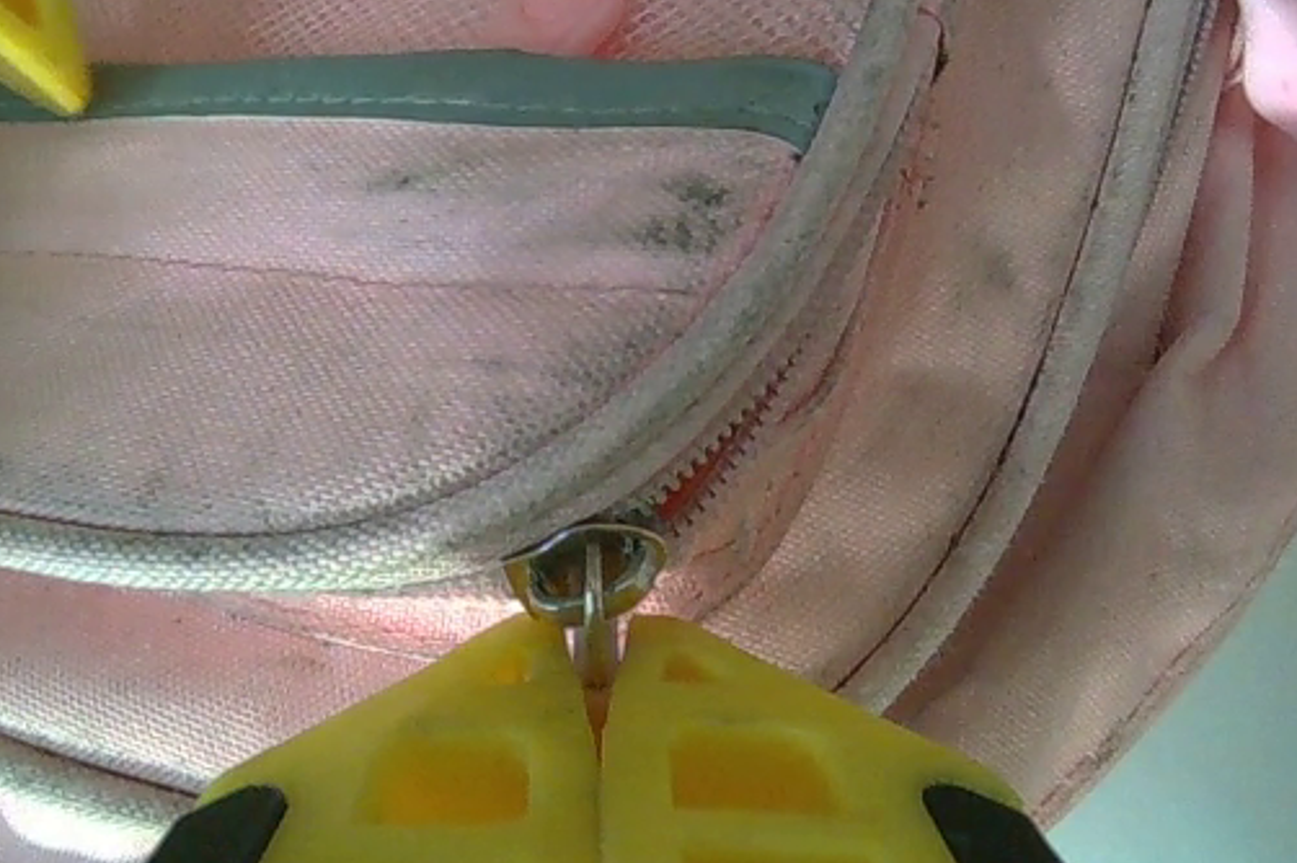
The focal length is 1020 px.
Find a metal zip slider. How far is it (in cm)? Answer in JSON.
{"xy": [587, 574], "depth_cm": 8.1}
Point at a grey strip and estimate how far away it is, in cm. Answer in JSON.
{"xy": [450, 86], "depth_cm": 10.1}
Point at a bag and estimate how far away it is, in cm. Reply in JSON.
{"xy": [794, 122], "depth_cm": 8.6}
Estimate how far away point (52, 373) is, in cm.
10.3
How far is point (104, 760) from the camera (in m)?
0.109
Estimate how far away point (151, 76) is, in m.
0.119
